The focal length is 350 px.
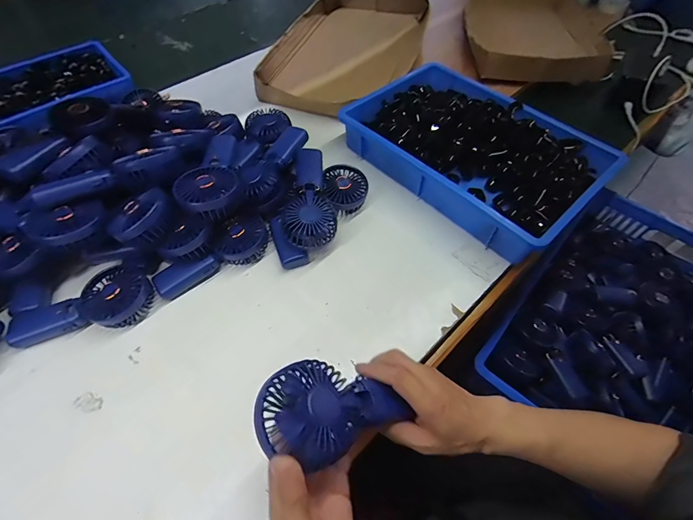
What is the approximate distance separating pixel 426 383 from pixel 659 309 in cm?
76.5

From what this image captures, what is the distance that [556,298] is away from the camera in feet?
2.496

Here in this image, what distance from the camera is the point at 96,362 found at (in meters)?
0.474

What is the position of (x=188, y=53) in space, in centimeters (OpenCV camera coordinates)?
(-46.1, -60.4, 102.0)

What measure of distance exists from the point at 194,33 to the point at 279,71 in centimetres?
41.6

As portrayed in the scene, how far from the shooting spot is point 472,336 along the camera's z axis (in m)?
0.699

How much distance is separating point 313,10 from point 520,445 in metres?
1.202

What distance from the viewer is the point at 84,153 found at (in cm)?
49.3

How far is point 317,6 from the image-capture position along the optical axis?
1077mm

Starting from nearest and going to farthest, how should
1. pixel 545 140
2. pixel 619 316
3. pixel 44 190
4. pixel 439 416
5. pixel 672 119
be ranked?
pixel 439 416 < pixel 44 190 < pixel 545 140 < pixel 619 316 < pixel 672 119

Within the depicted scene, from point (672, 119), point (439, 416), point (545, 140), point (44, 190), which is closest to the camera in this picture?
point (439, 416)

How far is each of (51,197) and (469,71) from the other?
1037 mm

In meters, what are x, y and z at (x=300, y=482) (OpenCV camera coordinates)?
(-0.032, 0.157, 0.246)

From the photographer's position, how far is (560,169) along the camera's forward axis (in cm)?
59.9

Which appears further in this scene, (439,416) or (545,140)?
(545,140)

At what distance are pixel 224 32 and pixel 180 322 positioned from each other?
1.015 meters

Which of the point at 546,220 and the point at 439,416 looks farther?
the point at 546,220

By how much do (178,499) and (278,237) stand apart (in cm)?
35.2

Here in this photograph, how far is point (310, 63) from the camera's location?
908mm

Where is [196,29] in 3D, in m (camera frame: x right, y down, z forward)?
(-0.478, -0.731, 1.108)

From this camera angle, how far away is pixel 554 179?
0.595 metres

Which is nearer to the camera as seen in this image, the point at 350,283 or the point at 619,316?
the point at 350,283

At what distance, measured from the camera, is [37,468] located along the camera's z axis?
0.407 metres
